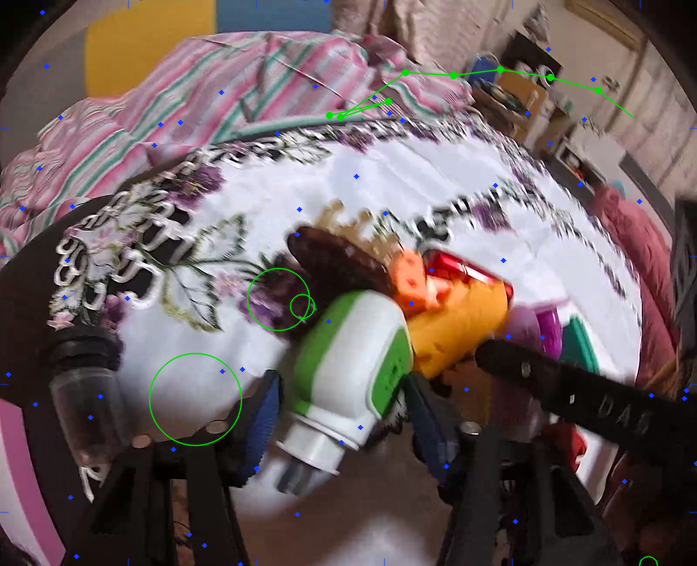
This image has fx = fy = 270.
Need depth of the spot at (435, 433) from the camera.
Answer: 7.3 centimetres
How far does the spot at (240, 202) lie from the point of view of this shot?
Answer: 19.5 centimetres
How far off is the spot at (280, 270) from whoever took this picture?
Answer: 16.7 centimetres
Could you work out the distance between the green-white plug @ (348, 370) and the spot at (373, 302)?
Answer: 3.2 centimetres
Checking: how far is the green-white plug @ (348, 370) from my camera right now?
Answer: 9.3 centimetres
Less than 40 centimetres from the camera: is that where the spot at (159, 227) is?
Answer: yes
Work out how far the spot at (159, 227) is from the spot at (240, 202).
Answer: 6.9 centimetres
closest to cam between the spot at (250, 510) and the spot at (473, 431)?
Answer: the spot at (473, 431)
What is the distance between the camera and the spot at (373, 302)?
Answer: 11.2 centimetres
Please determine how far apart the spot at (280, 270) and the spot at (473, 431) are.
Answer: 14.0 centimetres
